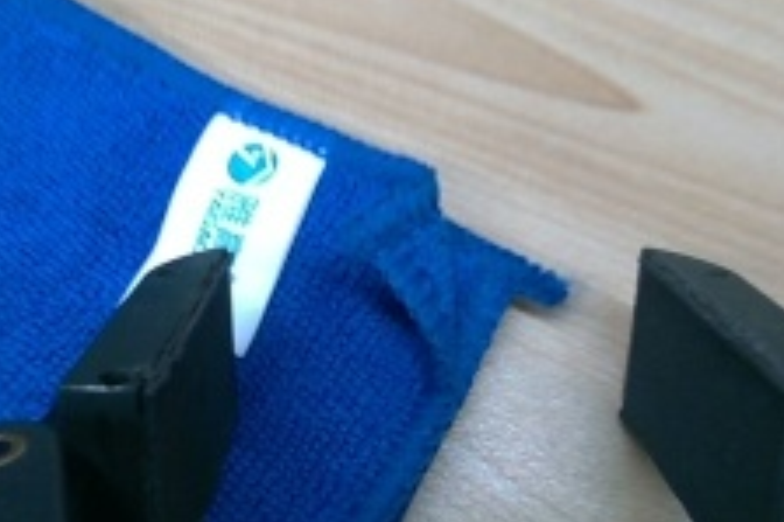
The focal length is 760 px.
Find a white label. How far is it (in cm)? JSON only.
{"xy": [250, 176], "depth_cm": 10.0}
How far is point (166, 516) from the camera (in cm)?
6.9
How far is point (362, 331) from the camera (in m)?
0.093
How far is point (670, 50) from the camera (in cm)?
13.0
